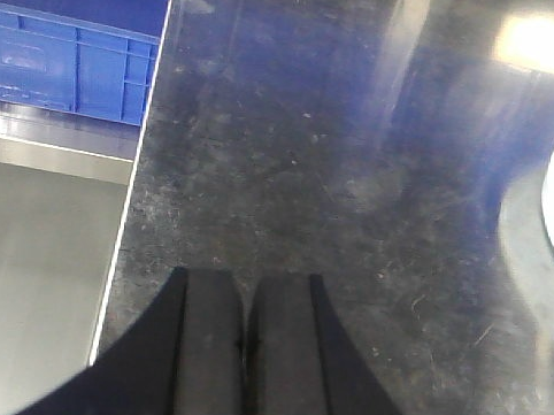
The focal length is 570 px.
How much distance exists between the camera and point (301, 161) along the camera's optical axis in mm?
307

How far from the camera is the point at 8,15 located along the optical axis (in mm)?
632

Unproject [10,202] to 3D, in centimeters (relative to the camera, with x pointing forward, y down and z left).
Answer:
(116.5, -0.9, 56.0)

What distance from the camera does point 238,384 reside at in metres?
0.086

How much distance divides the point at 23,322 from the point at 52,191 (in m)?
0.304

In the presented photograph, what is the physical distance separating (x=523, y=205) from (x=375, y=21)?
16.2cm

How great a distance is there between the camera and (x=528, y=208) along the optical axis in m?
0.333

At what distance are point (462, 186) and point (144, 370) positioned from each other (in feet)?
0.903

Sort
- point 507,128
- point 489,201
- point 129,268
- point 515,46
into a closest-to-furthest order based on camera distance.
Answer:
point 129,268
point 489,201
point 507,128
point 515,46

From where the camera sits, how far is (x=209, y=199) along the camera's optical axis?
0.925 ft

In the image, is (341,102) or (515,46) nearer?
(341,102)

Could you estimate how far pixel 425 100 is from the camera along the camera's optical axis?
36.5 centimetres

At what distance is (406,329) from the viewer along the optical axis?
0.860 ft

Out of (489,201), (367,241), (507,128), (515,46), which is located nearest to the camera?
(367,241)

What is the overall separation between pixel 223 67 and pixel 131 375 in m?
0.276

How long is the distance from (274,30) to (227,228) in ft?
0.515

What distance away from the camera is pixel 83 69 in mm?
716

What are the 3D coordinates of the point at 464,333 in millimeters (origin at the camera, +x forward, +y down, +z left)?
(272, 58, -86)

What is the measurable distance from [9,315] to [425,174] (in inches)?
36.86

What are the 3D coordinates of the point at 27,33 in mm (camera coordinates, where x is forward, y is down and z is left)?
(660, -209, 300)

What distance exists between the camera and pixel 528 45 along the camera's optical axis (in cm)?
44.2

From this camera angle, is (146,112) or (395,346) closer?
(395,346)
